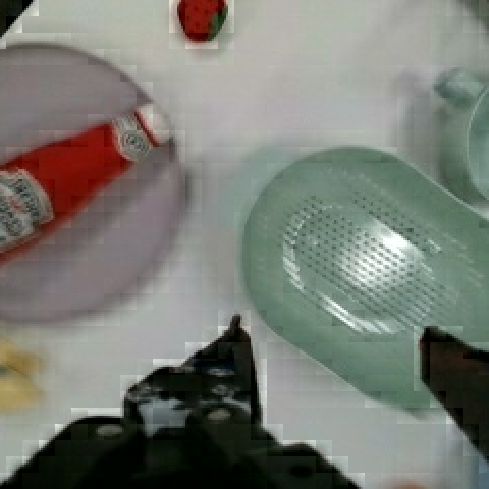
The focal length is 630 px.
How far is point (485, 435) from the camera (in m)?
0.147
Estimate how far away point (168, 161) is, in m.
0.572
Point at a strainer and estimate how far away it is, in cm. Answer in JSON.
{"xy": [375, 259], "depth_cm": 55.1}
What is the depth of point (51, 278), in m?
0.568
